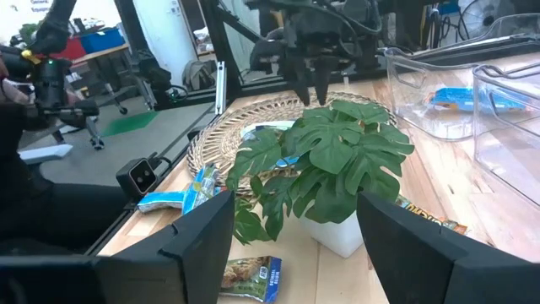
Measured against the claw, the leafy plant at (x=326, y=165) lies right.
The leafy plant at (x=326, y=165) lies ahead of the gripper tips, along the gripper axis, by 7 cm.
